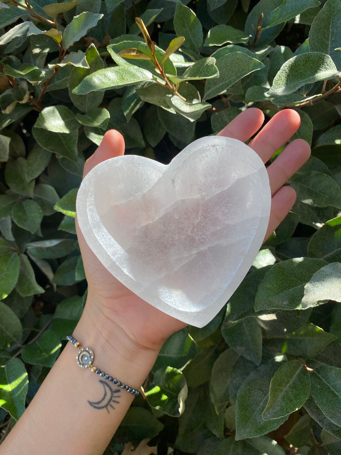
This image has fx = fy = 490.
| the white crystal heart at <178, 223> physical width | 5 inches |
| the green leaf at <112, 78> real-world length | 2 inches |
